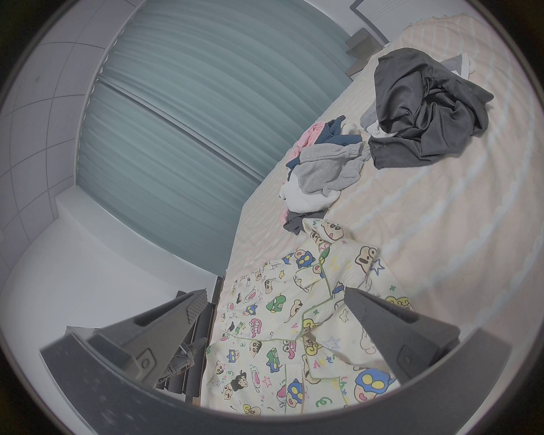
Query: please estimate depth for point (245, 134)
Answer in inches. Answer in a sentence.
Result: In this image, the depth of point (245, 134) is roughly 47.1 in.
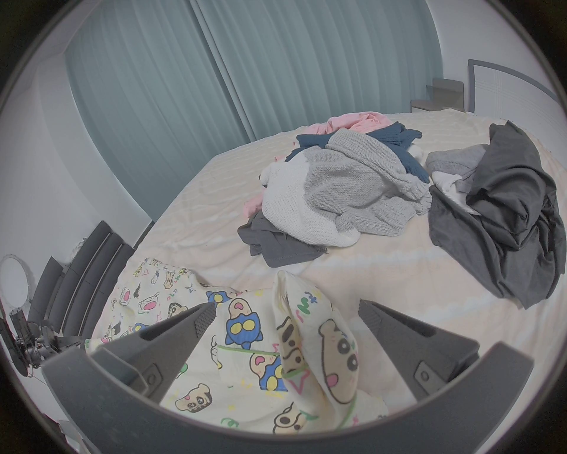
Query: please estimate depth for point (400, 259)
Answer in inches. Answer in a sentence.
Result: In this image, the depth of point (400, 259) is roughly 6.4 in.
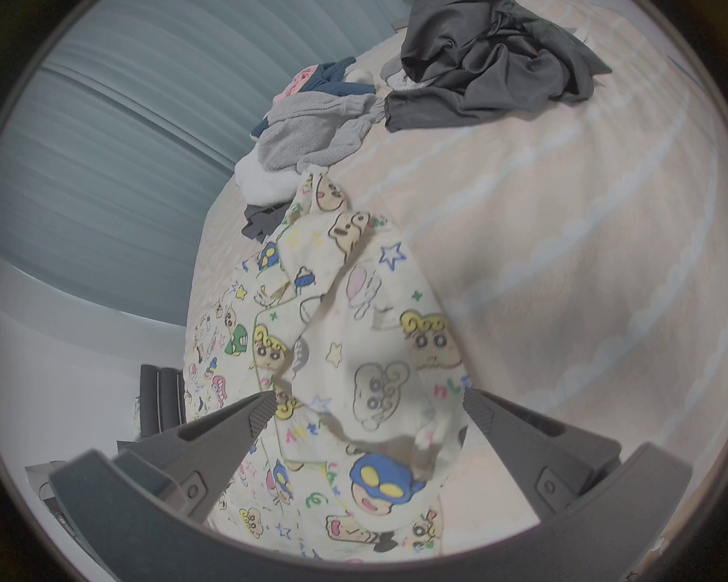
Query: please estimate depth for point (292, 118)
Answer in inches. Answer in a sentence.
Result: In this image, the depth of point (292, 118) is roughly 9.4 in.
